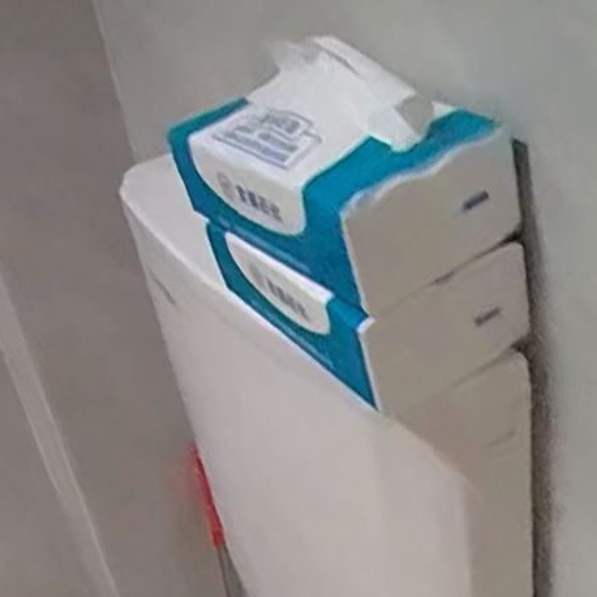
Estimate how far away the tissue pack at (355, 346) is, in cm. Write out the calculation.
Edges: (223, 280), (528, 298)
Actual span ≈ 15.5 cm
Apparent span = sqrt((528 - 223)^2 + (298 - 280)^2) = 306 px
Focal length ≈ 920 px
Depth = focal length * actual span / apparent span = 920 * 15.5 / 306 = 46.6 cm
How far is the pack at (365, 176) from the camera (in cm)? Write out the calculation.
Edges: (167, 136), (520, 220)
Actual span ≈ 17.0 cm
Apparent span = sqrt((520 - 167)^2 + (220 - 136)^2) = 363 px
Depth = focal length * actual span / apparent span = 920 * 17.0 / 363 = 43.1 cm
